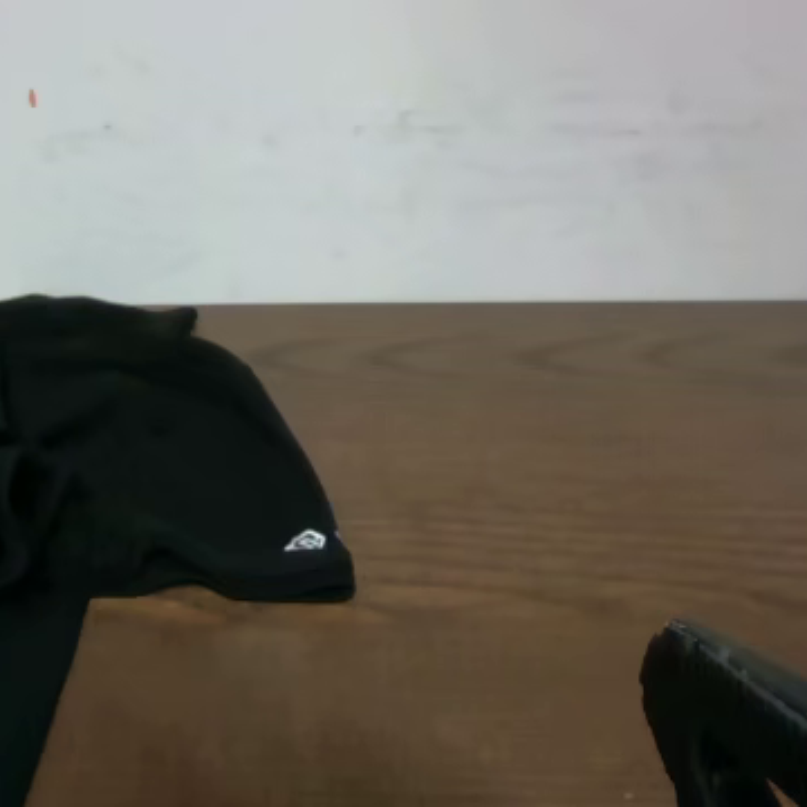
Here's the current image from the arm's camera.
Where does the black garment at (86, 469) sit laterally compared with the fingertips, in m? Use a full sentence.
Seen from the wrist camera, the black garment at (86, 469) is offset from the fingertips by 0.116 metres to the left.
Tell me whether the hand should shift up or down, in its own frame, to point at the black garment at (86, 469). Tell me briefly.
Move down.
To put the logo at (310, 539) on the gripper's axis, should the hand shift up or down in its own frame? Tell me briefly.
Go down.
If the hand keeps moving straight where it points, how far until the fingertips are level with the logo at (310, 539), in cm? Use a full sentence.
Projected onto the approach axis, the distance from the fingertips to the logo at (310, 539) comes to 21.6 centimetres.
